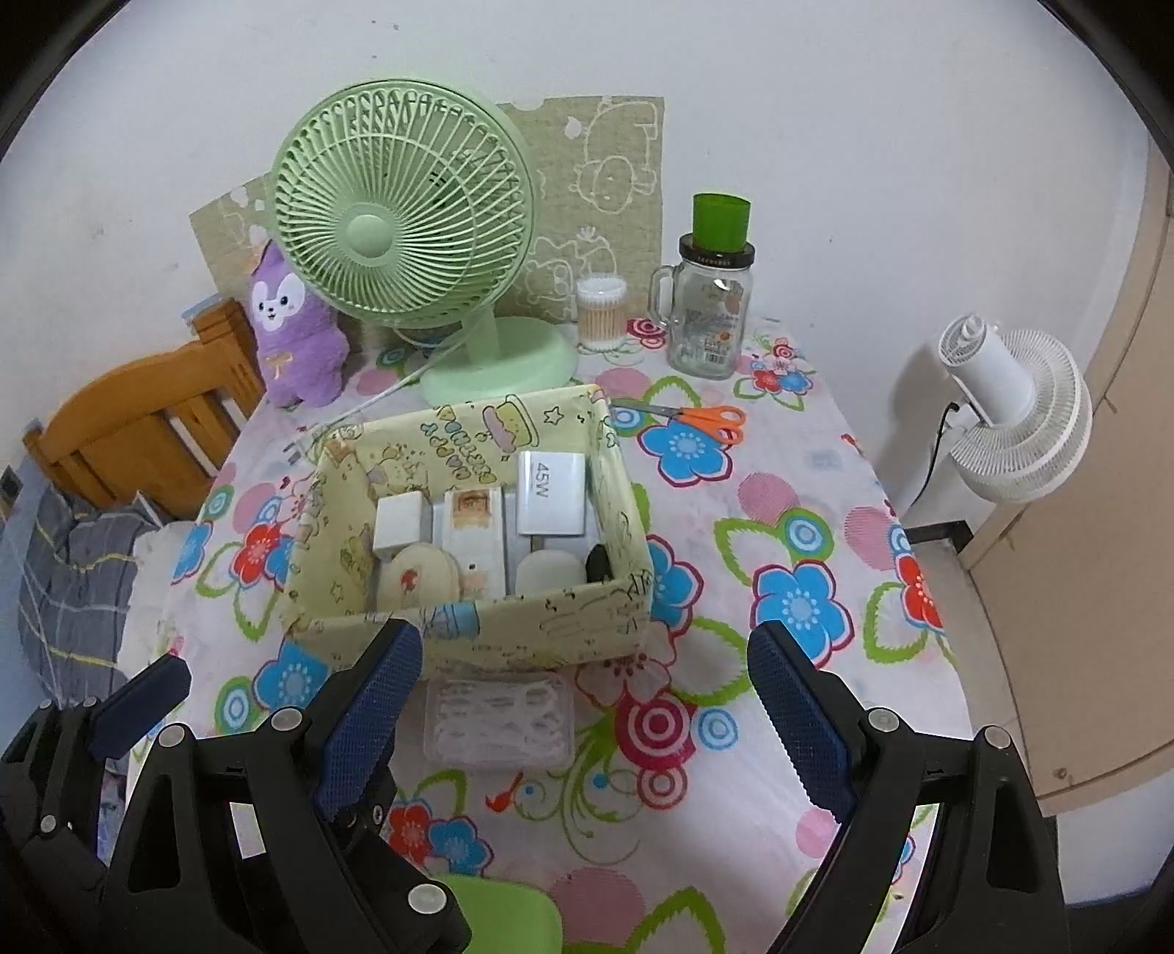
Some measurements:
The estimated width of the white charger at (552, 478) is 5 centimeters.
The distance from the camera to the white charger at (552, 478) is 30 centimeters.
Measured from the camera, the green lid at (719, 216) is 32 centimeters away.
